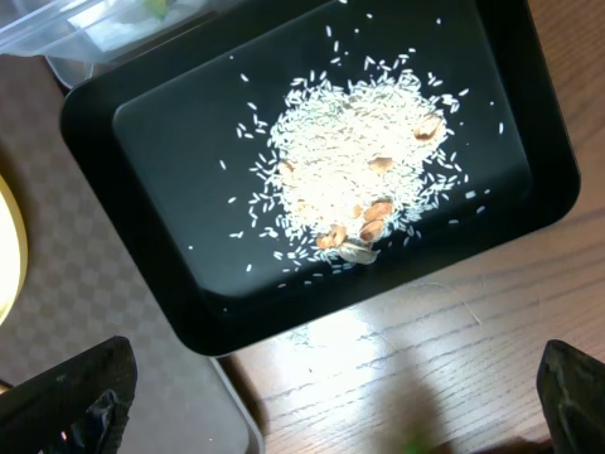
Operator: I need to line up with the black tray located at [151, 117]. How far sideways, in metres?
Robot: left by 0.121 meters
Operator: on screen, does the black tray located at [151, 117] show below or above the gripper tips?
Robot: above
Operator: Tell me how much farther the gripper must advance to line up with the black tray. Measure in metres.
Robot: 0.204 meters
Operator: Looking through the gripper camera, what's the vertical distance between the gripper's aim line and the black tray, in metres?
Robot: up by 0.023 meters
